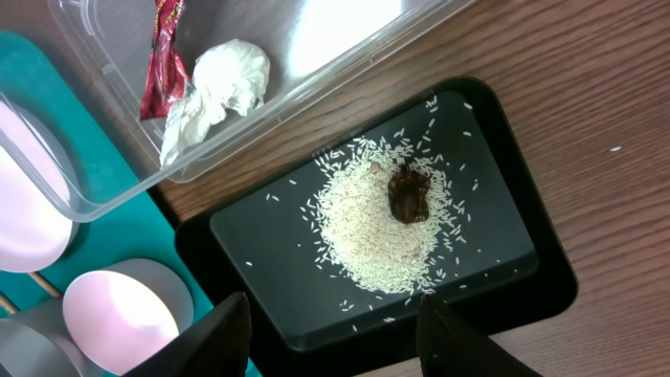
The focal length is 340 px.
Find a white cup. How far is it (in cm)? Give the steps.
Location: (127, 300)
Opposite edges: (77, 342), (177, 275)
Size in pixels = sqrt((177 - 77)**2 + (342 - 275)**2) = 120 px
Physical size ~ 11.5 cm
Depth = focal length * physical size / size in pixels = 340 * 11.5 / 120 = 32.6 cm
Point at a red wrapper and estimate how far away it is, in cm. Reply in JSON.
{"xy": [169, 80], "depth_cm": 25.5}
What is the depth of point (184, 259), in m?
0.29
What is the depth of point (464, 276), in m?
0.29
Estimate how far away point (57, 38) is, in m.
0.29
